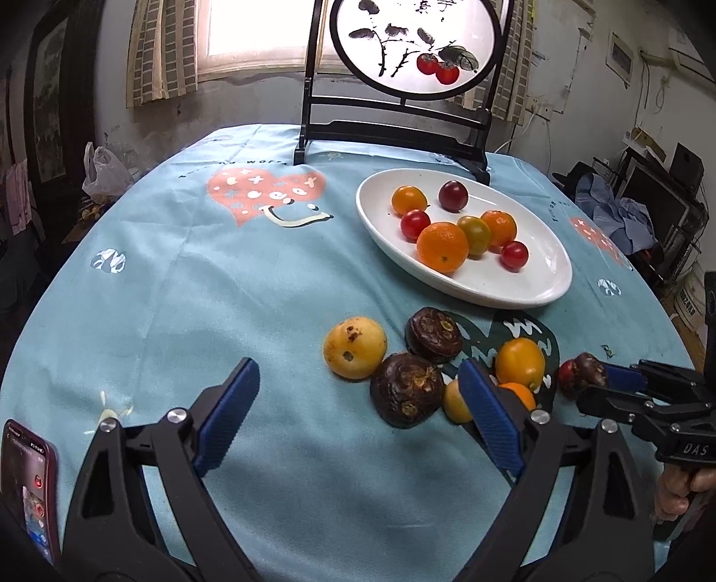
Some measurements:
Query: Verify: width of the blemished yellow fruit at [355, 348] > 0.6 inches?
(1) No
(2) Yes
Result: 2
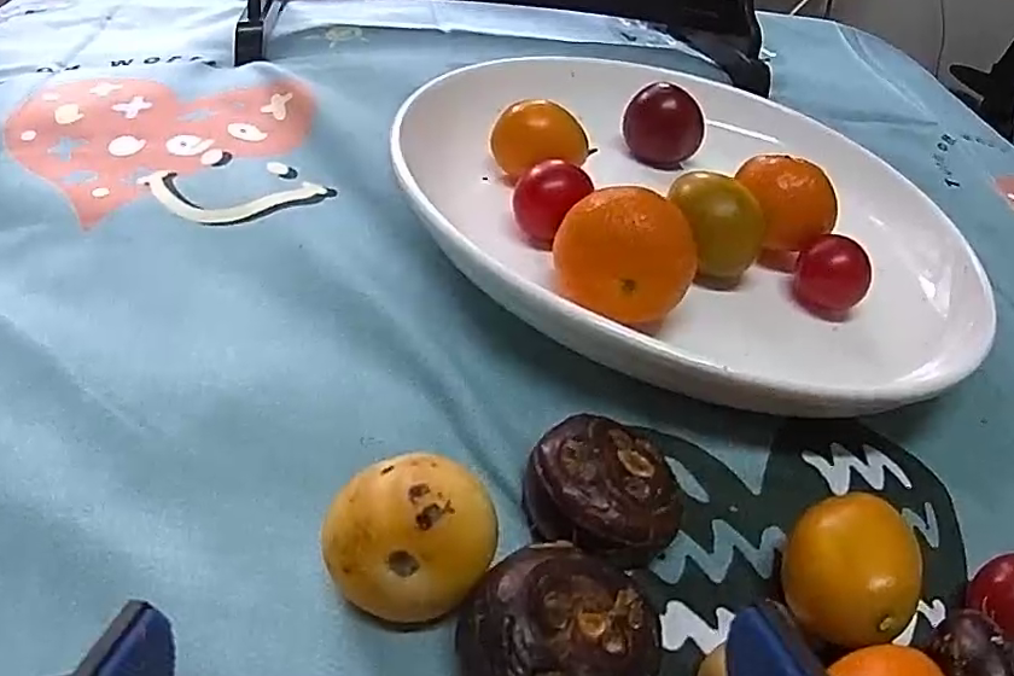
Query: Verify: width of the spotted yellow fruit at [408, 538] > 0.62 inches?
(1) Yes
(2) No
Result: 1
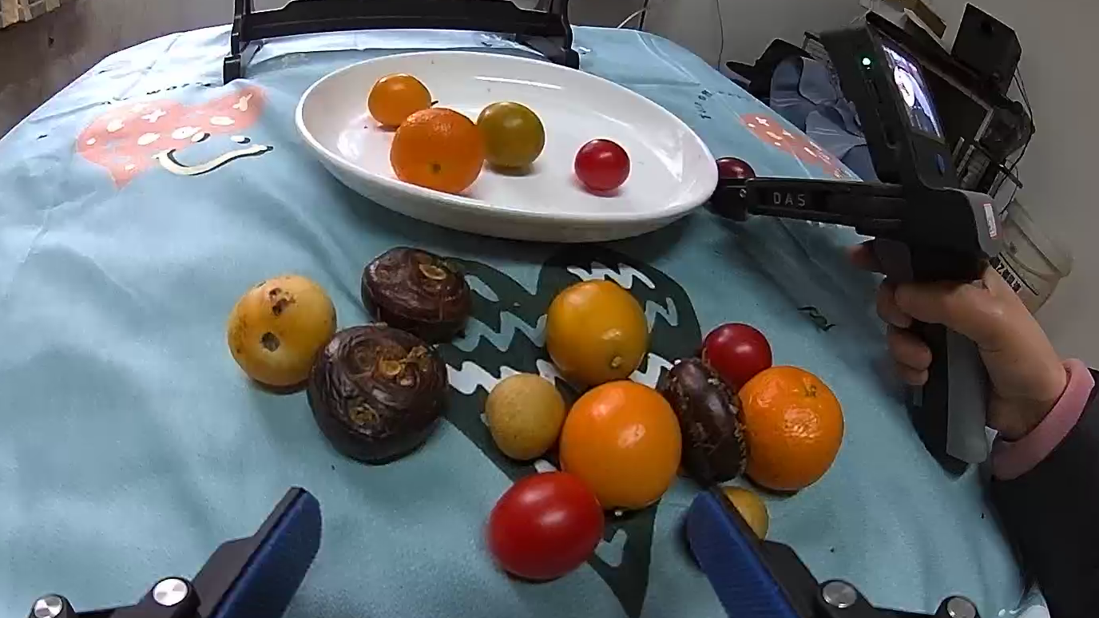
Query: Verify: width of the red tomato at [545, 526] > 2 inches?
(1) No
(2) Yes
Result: 1
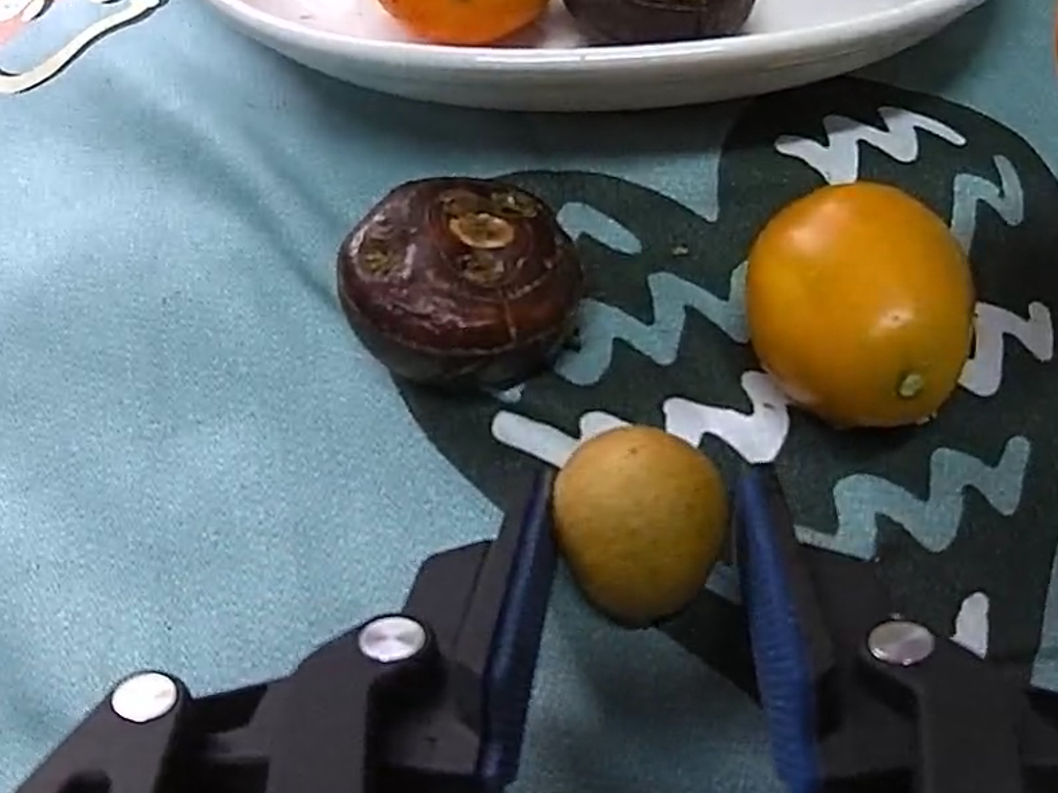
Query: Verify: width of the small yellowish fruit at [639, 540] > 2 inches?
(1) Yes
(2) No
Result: 2
